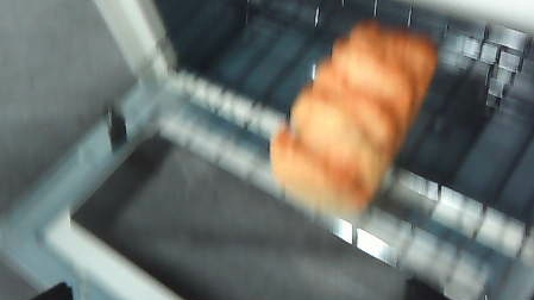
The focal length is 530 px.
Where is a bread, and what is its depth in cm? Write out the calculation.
Position in the image: (353, 118)
Opposite edges: (304, 88), (404, 141)
Span in the image = √((404 − 304)² + (141 − 88)²) = 113 px
Physical span ≈ 5.8 cm
Distance from the camera = focal length × physical span ÷ span in the image = 530 × 5.8 ÷ 113 = 27.2 cm
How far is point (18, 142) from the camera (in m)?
0.441
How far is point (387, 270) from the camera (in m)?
0.332
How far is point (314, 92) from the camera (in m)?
0.278
